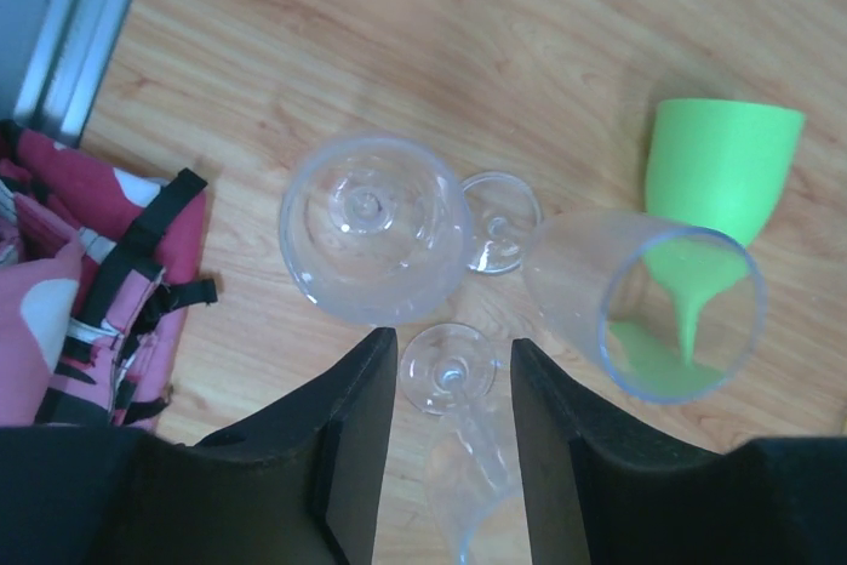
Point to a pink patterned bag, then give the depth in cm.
(5, 286), 21.6 centimetres
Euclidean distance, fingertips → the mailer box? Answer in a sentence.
I don't see the mailer box anywhere in the frame.
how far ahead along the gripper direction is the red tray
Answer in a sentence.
I don't see a red tray.
